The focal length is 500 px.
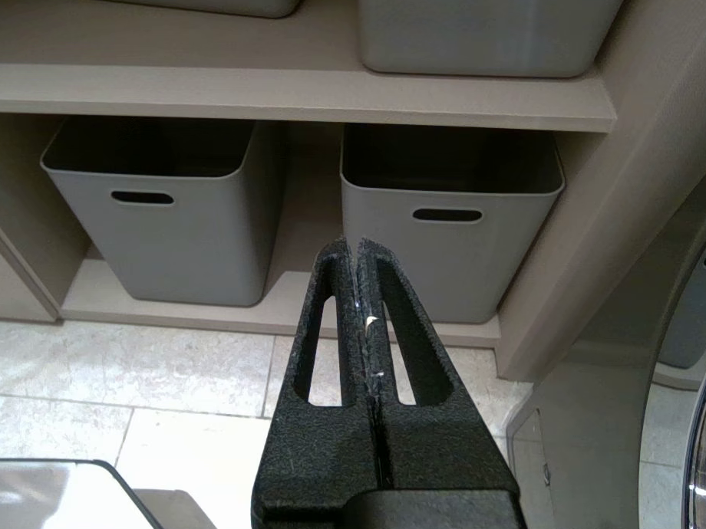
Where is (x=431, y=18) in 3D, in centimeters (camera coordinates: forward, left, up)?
(45.2, -6.9, 22.1)

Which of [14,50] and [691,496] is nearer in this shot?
[691,496]

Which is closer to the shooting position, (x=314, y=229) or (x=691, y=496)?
(x=691, y=496)

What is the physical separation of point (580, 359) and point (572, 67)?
28.7 cm

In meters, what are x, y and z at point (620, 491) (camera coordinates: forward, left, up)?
(0.414, -0.215, -0.183)

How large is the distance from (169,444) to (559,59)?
68.4cm

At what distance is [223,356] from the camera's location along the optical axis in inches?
31.21

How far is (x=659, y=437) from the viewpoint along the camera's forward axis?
1.214 feet

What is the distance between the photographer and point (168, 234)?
2.132 feet

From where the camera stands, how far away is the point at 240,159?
2.905ft

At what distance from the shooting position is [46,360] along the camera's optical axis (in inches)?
30.31

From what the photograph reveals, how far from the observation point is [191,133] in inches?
33.08

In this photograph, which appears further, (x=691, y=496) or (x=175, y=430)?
(x=175, y=430)

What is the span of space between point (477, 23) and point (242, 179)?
29.9cm

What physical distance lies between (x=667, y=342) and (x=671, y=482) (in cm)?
9.6

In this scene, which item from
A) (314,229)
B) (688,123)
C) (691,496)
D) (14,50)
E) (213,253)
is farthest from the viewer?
(314,229)

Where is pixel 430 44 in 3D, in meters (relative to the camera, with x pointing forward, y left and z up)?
(0.474, -0.072, 0.207)

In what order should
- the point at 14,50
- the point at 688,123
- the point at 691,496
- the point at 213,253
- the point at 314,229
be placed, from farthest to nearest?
the point at 314,229 → the point at 213,253 → the point at 14,50 → the point at 688,123 → the point at 691,496

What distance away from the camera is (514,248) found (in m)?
0.63

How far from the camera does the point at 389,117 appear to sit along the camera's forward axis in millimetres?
484

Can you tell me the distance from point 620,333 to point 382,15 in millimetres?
350

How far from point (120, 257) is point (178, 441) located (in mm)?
284

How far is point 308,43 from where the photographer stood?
548mm
